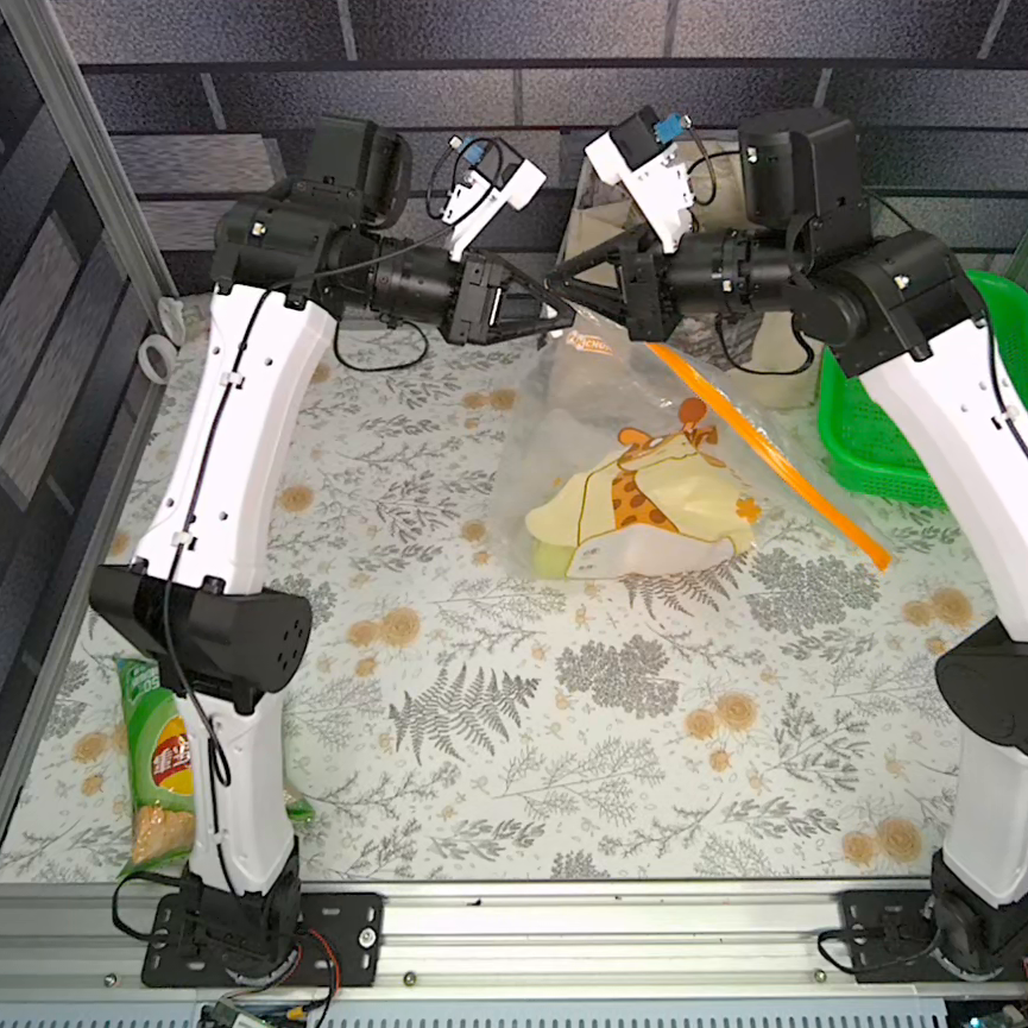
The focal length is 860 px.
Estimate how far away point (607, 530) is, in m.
0.901
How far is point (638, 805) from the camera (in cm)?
83.0
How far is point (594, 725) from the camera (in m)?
0.881
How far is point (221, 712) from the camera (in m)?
0.562
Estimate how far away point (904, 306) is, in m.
0.485
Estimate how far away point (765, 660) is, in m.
0.922
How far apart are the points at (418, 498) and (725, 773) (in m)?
0.460
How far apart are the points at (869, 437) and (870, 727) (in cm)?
37.7
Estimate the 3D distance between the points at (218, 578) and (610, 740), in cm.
51.5
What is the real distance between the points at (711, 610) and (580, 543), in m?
0.188
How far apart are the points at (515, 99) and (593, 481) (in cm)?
47.4
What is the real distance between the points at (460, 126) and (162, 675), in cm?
71.7
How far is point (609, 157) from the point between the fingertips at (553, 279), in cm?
11.5
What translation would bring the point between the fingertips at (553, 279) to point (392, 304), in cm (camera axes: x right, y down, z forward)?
-11.5, 2.4, -4.0
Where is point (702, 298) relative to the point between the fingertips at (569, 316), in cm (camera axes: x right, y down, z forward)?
8.7, -0.3, -9.0
